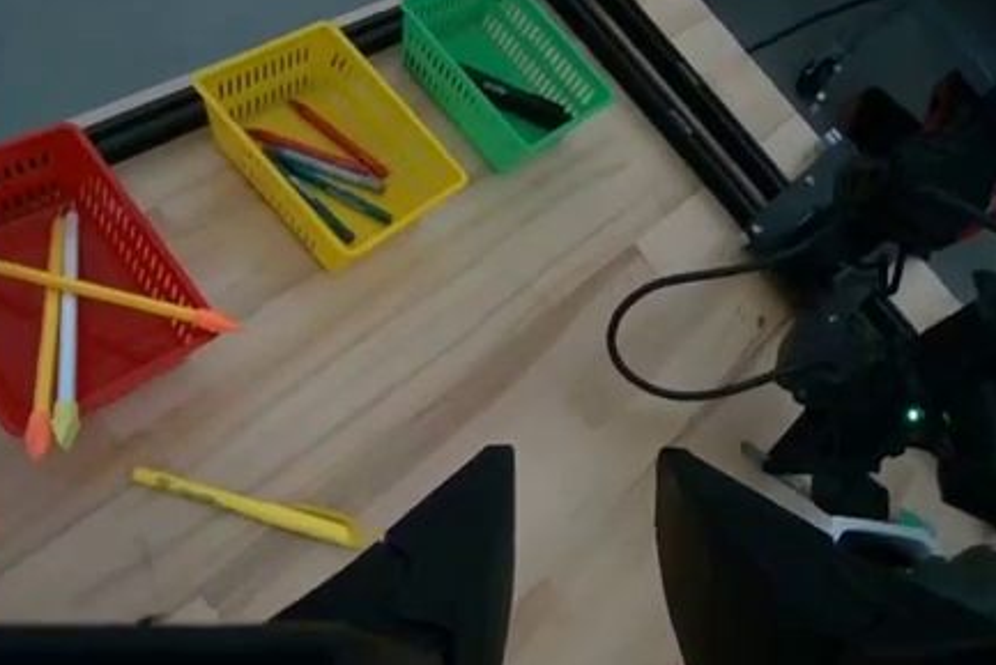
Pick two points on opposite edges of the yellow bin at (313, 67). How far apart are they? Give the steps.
Actual size: about 11.8 cm
Edge pixels: (258, 192), (384, 81)
Size in the image = sqrt((384 - 258)^2 + (192 - 81)^2) = 168 px
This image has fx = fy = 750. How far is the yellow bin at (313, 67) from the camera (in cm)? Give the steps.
Distance = focal length * actual size / size in the image = 750 * 11.8 / 168 = 52.7 cm
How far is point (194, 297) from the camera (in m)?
0.41
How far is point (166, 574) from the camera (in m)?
0.41
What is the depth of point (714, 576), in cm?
8.1
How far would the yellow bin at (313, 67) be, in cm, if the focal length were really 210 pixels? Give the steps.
Distance = focal length * actual size / size in the image = 210 * 11.8 / 168 = 14.8 cm
